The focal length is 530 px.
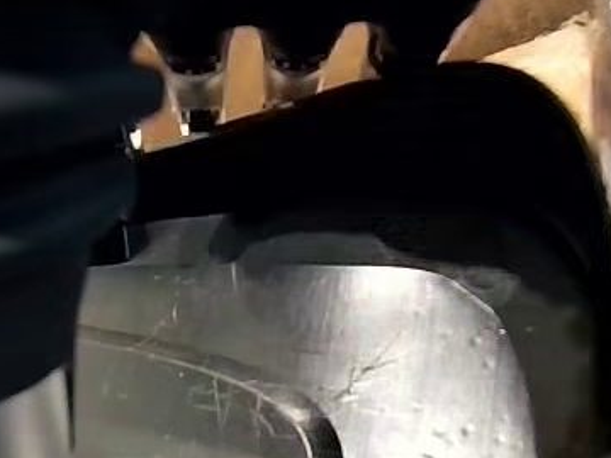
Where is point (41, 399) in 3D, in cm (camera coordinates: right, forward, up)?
(-3.1, 5.8, -2.0)

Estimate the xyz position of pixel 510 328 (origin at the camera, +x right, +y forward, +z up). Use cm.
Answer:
(4.3, 12.0, -2.1)

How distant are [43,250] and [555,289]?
0.340ft

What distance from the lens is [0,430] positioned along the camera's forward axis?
0.183ft

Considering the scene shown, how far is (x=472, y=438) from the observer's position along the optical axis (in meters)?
0.114

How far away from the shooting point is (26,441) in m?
0.059

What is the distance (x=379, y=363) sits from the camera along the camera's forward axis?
12.9 cm

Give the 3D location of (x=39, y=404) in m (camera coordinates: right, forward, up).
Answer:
(-0.031, 0.058, -0.021)

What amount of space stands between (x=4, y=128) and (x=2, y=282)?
15mm

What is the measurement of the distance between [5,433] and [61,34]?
0.044 metres

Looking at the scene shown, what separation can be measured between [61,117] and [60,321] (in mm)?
22

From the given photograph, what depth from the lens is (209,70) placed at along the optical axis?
0.375 ft

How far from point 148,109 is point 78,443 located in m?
0.137

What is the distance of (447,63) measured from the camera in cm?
10.8

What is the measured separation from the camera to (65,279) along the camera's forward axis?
0.055 m

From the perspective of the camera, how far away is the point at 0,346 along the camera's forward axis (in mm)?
52

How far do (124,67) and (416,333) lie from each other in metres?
0.094

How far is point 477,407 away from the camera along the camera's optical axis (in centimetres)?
11.6
